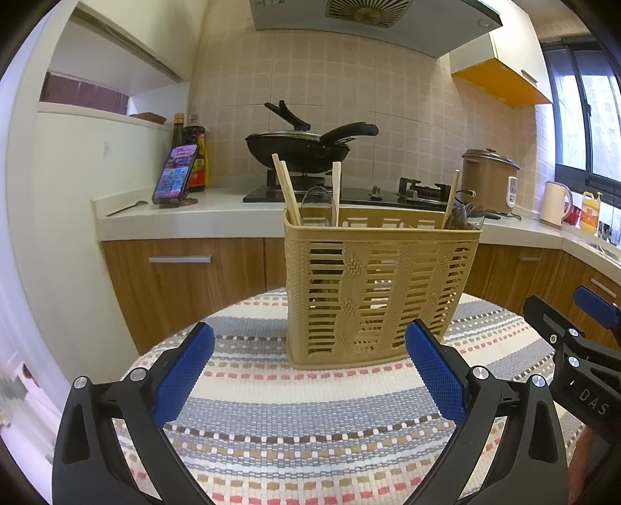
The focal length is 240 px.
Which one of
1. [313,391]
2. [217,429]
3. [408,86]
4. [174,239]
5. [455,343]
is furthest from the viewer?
[408,86]

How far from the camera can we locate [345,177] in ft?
3.198

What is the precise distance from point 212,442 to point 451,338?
28.8cm

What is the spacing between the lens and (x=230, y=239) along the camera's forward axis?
42.2 cm

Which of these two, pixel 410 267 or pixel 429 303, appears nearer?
pixel 410 267

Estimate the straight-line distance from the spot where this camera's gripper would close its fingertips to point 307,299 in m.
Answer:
0.060

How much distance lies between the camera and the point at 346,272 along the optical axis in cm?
18.1

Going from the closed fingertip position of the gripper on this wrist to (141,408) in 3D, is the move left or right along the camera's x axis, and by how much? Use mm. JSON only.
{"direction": "left", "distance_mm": 50}

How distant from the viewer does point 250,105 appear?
32.50 inches

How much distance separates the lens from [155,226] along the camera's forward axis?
39.1 centimetres

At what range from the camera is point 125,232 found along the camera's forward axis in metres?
0.387

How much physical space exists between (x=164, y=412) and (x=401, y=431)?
182 millimetres

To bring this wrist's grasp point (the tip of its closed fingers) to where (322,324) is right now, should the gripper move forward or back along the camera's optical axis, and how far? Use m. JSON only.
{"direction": "forward", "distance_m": 0.072}

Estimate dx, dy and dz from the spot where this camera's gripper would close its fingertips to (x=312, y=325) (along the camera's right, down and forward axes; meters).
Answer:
(0.003, 0.024, 0.072)

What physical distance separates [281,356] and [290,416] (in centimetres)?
7.5

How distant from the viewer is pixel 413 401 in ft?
0.586

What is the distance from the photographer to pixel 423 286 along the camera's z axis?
0.197m

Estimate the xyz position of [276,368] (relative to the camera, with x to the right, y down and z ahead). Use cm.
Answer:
(-3.3, 11.1, 22.2)

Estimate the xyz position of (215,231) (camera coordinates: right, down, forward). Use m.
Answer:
(-0.172, -0.048, 0.408)

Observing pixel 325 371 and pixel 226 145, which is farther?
pixel 226 145

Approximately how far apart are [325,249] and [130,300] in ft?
1.762

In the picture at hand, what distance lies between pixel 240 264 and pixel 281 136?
33.3cm

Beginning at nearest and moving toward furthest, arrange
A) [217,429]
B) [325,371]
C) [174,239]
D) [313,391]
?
[217,429] < [313,391] < [325,371] < [174,239]

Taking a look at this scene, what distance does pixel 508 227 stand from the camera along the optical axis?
46.4 centimetres

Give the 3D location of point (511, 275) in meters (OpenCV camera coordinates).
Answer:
(0.631, 0.055, 0.546)

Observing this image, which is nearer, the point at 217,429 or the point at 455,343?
the point at 217,429

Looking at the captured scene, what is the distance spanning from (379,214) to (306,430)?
0.218 metres
